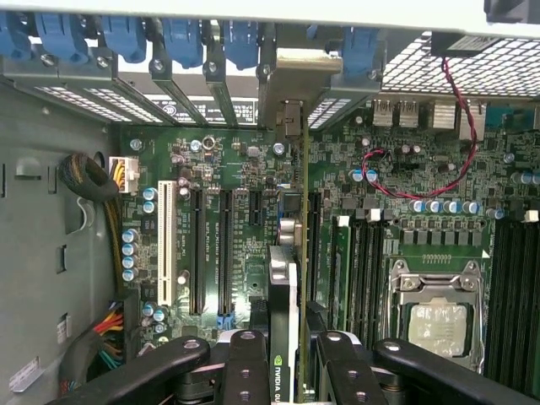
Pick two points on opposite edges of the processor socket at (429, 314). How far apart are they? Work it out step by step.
Actual size ≈ 7.2 cm
Edge pixels: (388, 313), (482, 316)
Apparent size = sqrt((482 - 388)^2 + (316 - 313)^2) = 94 px
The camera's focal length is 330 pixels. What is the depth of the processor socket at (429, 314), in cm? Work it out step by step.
Depth = focal length * actual size / apparent size = 330 * 7.2 / 94 = 25.3 cm
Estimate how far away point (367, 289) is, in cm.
24.5
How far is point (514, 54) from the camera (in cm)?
13.8
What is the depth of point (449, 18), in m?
0.09
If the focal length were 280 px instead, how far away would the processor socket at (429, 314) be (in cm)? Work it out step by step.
Depth = focal length * actual size / apparent size = 280 * 7.2 / 94 = 21.4 cm
